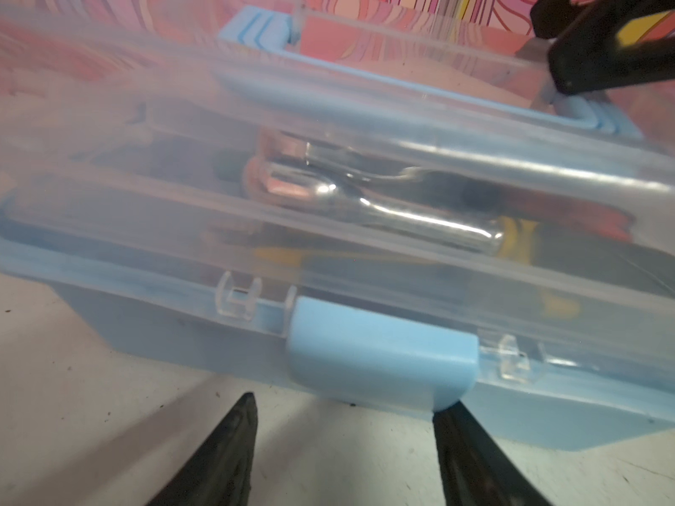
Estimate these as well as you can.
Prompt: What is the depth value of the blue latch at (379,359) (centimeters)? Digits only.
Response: 6.6

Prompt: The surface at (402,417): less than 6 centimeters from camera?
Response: Nope.

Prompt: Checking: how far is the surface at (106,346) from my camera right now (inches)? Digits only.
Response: 5.6

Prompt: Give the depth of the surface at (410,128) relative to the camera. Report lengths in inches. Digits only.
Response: 2.4

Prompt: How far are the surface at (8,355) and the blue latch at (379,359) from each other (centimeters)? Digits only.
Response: 17.5

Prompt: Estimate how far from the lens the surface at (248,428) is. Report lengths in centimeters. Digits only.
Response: 8.8

